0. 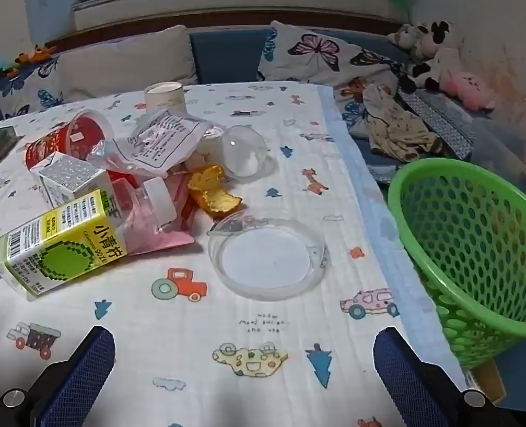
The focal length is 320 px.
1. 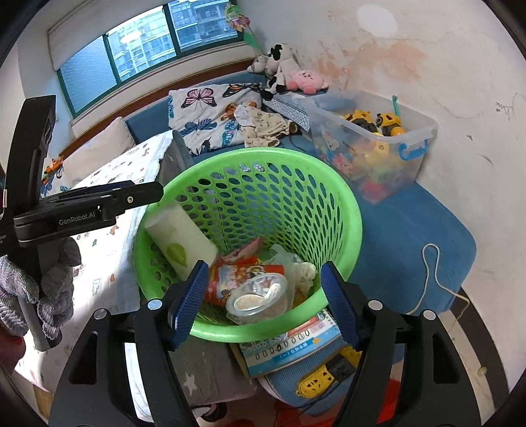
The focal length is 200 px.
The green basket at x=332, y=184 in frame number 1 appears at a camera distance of 0.237 m.
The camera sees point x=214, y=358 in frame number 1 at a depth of 0.239 m.
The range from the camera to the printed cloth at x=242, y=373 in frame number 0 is 0.191 m.
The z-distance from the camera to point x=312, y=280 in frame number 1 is 0.308 m.
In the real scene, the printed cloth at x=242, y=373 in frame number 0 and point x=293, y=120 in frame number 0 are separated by 0.413 m, point to point.
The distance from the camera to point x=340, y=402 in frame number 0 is 0.175 m.
